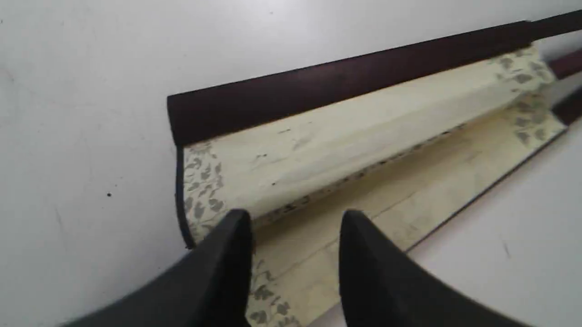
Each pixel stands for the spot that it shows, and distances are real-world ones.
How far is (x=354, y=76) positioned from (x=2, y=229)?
219mm

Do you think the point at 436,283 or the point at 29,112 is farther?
the point at 29,112

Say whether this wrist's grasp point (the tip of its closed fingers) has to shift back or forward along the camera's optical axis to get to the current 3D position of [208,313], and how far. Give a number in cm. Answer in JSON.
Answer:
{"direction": "back", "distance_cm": 5.4}

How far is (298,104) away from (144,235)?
11.3 centimetres

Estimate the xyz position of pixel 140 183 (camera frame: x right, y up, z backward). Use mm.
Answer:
(-87, -24, -234)

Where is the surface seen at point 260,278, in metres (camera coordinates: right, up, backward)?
(-0.017, -0.072, -0.216)

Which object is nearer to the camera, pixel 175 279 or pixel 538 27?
pixel 175 279

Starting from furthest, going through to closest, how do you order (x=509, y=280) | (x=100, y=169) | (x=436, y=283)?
(x=100, y=169) → (x=509, y=280) → (x=436, y=283)

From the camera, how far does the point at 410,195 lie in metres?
0.22

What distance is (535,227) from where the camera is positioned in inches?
8.27

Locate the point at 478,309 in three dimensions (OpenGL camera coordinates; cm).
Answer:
(2.9, -2.7, -6.6)

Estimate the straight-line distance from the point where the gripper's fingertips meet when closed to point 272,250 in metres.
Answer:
0.10

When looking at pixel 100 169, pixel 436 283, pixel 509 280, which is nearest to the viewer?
pixel 436 283

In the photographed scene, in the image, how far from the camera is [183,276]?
0.08 m

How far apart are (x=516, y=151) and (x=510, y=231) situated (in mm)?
41

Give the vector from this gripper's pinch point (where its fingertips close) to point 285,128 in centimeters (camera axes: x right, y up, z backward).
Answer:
(-0.5, 3.6, -9.9)

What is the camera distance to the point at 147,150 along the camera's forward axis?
0.24 metres

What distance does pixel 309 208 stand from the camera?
22.0 cm

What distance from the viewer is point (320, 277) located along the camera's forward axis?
0.711 ft

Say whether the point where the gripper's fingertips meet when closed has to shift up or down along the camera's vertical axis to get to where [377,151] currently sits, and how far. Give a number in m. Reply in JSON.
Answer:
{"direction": "up", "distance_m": 0.024}

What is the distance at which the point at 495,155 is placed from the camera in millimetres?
216

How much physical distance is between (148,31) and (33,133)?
0.09 m

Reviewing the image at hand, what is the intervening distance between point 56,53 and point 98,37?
27 mm

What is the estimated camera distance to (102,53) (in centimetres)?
24.5

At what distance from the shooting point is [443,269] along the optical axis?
0.698 ft

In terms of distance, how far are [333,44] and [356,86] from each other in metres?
0.03
